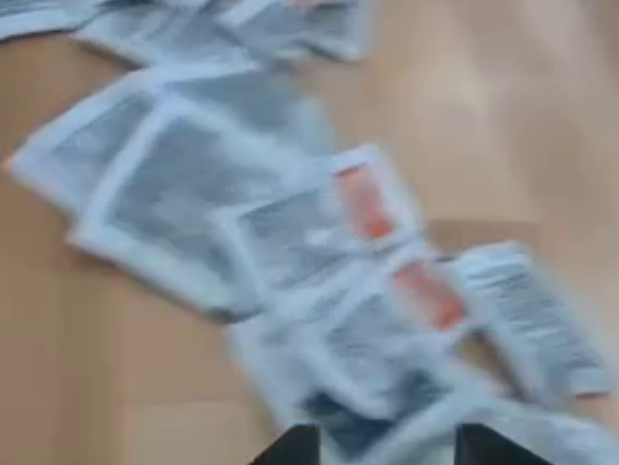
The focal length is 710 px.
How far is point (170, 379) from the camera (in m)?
0.162
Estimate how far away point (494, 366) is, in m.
0.189
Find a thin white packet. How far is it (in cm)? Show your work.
Location: (524, 309)
Edge pixels: (484, 246), (578, 394)
Apparent size = √((578 - 484)² + (394 - 246)²) = 175 px
True size ≈ 5.2 cm
Distance = focal length × true size / apparent size = 710 × 5.2 / 175 = 21.1 cm
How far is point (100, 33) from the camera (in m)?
0.206
